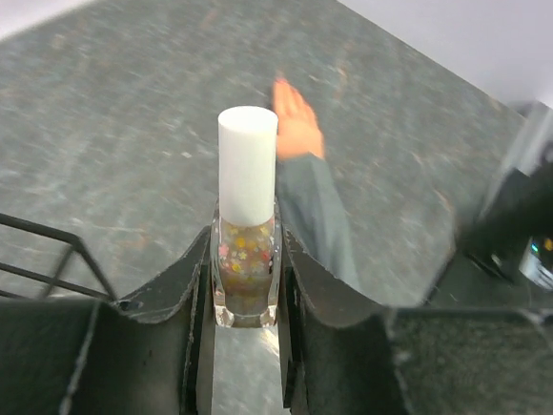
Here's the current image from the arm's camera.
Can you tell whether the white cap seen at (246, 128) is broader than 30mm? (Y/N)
N.

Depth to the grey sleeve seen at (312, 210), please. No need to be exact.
That's 448mm.

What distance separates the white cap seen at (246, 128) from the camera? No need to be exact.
I'd estimate 94mm.

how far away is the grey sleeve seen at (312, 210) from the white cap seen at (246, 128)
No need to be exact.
That's roughly 364mm.

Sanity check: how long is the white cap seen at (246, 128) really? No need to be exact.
around 33mm

